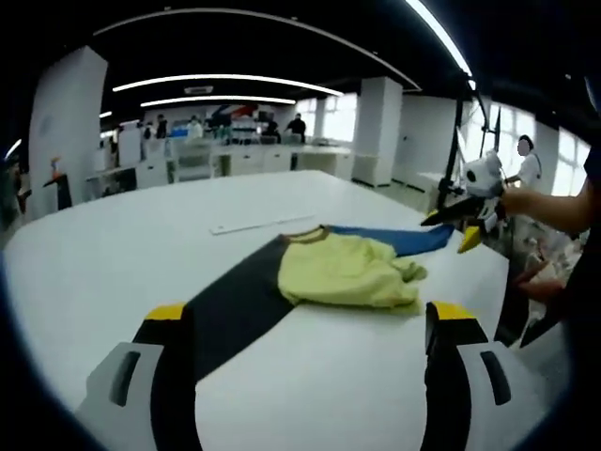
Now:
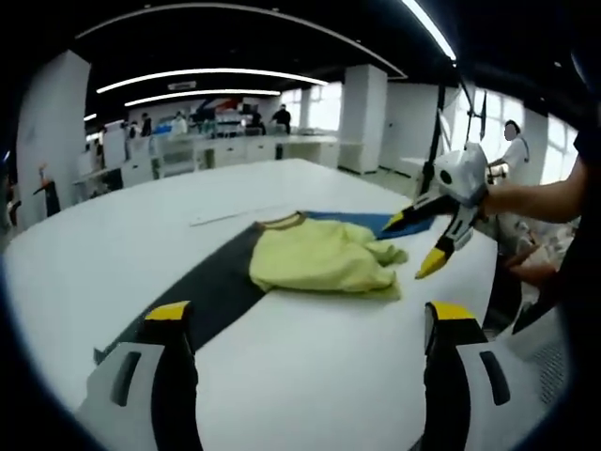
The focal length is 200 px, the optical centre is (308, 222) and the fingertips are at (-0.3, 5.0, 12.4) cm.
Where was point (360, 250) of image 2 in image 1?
[385, 266]
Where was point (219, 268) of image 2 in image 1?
[246, 279]
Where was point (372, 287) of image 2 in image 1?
[397, 302]
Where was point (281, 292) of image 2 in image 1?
[309, 306]
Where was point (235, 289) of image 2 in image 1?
[264, 302]
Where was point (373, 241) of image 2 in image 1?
[395, 258]
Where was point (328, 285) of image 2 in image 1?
[356, 300]
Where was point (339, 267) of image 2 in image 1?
[367, 282]
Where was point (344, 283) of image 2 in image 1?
[373, 298]
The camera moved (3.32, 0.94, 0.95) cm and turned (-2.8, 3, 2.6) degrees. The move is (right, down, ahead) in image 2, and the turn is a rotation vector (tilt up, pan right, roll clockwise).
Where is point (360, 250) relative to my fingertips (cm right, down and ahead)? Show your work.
Match in image 1: (385, 266)
Lens distortion: too large to triangulate
Estimated depth ≈ 29.2 cm
Right of the camera ≈ 7.8 cm
Down from the camera ≈ 4.2 cm
Offset = (right, down, depth) - fingertips = (7.8, 4.2, 29.2) - (-0.3, 5.0, 12.4) = (8.1, -0.8, 16.8) cm
Would closing now pinch that exact spot? no
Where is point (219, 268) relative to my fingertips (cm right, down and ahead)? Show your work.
Match in image 1: (246, 279)
Lens distortion: too large to triangulate
Estimated depth ≈ 31.7 cm
Right of the camera ≈ -15.6 cm
Down from the camera ≈ 8.0 cm
Offset = (right, down, depth) - fingertips = (-15.6, 8.0, 31.7) - (-0.3, 5.0, 12.4) = (-15.3, 3.0, 19.3) cm
Would closing now pinch that exact spot? no
